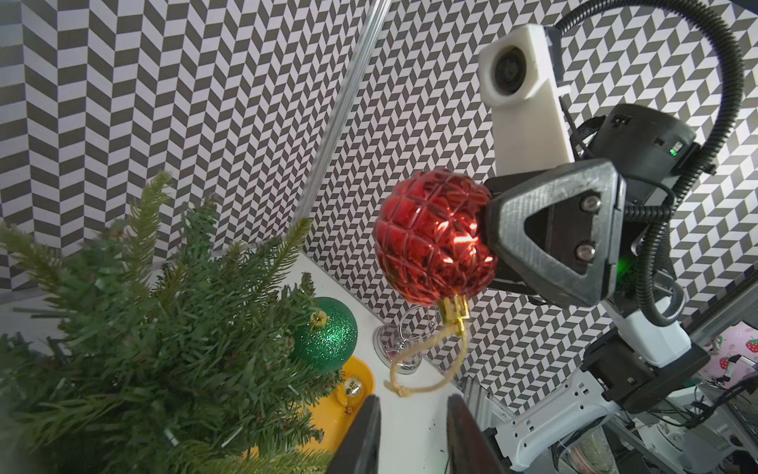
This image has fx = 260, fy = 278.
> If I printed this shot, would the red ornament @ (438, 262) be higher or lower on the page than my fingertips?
higher
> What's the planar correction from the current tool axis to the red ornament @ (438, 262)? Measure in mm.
16 millimeters right / 38 millimeters up
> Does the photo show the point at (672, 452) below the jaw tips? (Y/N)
Y
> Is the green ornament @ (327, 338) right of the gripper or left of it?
left
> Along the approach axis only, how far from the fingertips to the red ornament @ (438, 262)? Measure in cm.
2.7 centimeters
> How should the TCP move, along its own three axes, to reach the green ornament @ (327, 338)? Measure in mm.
52 millimeters left / 56 millimeters down / 86 millimeters forward
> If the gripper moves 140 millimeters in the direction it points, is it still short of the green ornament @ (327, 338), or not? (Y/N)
N
